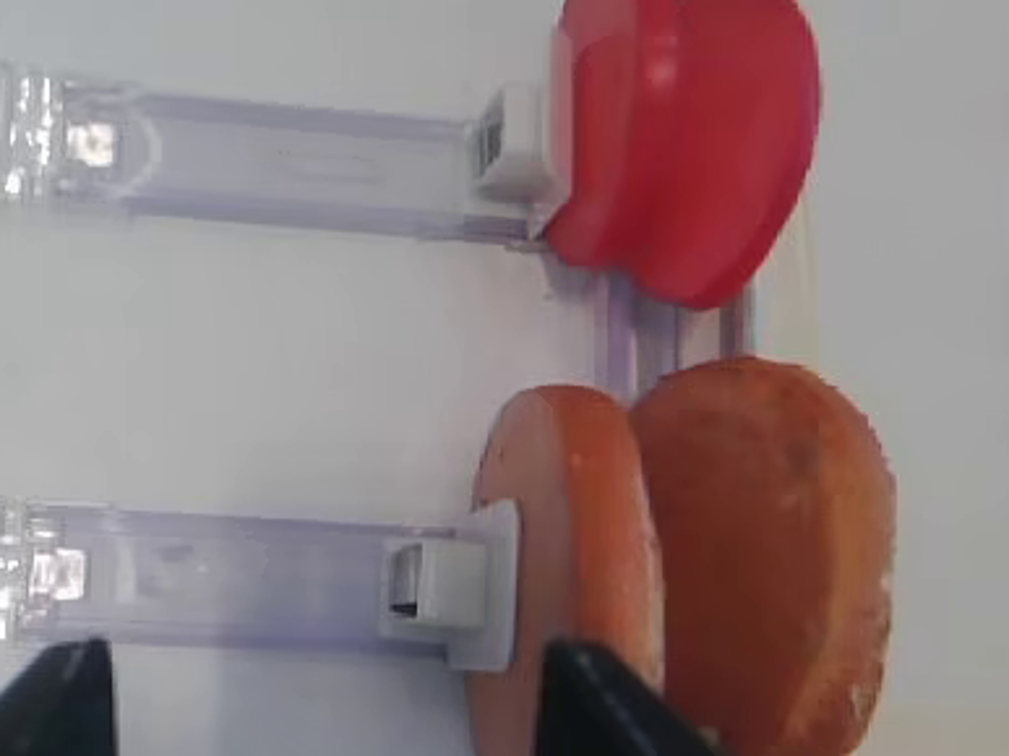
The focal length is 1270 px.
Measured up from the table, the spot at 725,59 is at 66mm.
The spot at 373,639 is 0mm above the table.
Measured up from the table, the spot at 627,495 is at 94mm.
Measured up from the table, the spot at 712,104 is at 63mm.
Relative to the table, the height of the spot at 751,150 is 74mm.
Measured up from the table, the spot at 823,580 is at 92mm.
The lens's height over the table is 329mm.
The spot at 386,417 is 0mm above the table.
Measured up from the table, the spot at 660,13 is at 78mm.
